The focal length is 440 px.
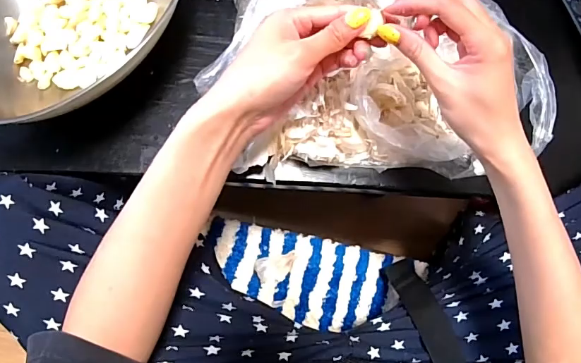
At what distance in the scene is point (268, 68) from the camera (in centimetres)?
26.8

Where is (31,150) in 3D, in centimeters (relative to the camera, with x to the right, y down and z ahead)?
(-24.6, -4.4, 36.5)

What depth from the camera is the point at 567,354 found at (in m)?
0.25

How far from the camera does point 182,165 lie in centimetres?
26.7

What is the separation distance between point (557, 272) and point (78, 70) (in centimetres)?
43.3

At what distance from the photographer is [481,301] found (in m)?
0.39

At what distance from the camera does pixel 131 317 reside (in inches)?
10.47

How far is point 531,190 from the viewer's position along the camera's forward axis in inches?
10.15

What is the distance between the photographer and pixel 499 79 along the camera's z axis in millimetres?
243

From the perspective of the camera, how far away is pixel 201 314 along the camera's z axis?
364 mm

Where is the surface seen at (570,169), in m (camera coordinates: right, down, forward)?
(0.314, -0.032, 0.421)

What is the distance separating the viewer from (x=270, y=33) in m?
0.28

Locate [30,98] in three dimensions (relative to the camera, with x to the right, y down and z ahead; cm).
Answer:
(-25.4, -9.7, 37.1)

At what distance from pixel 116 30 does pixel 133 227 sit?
0.703ft
